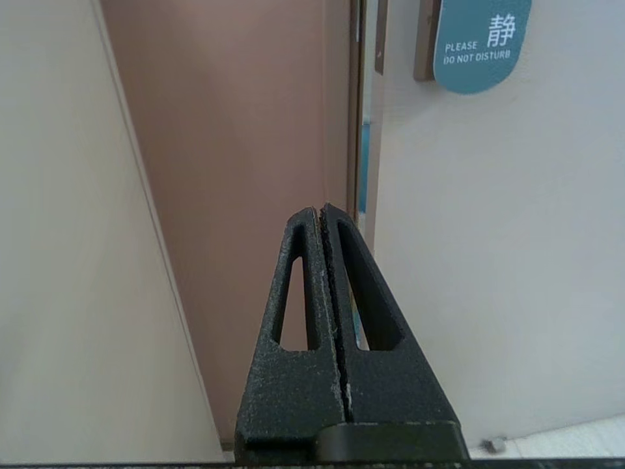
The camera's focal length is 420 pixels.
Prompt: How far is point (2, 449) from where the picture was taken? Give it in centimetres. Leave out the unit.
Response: 20.4

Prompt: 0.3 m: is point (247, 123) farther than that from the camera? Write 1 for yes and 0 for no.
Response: 1

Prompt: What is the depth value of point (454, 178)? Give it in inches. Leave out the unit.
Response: 22.9

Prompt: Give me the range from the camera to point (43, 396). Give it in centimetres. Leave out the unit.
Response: 24.7

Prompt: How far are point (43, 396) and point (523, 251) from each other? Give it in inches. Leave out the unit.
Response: 26.2

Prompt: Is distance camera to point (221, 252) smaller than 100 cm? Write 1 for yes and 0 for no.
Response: 1

